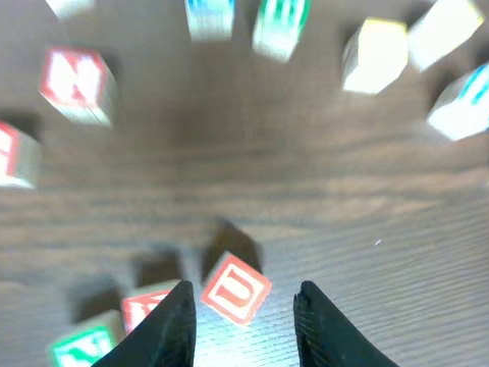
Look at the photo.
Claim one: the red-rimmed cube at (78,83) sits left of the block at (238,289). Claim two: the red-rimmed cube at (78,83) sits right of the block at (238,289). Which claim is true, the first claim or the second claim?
The first claim.
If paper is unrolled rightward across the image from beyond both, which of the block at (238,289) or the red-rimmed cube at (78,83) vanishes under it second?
The block.
